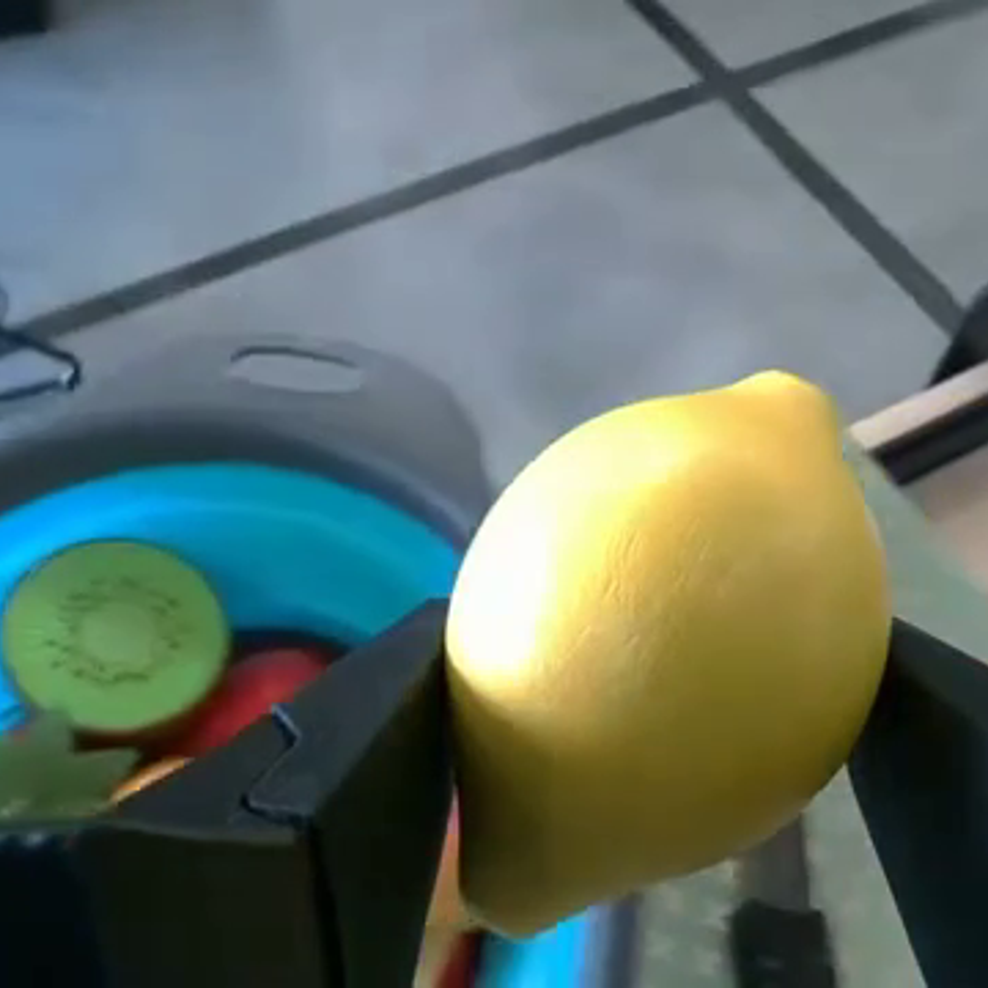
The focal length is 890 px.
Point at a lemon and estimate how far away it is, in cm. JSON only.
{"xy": [671, 618], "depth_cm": 7.7}
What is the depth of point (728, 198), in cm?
188.8
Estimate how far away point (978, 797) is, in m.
0.074
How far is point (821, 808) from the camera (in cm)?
23.9
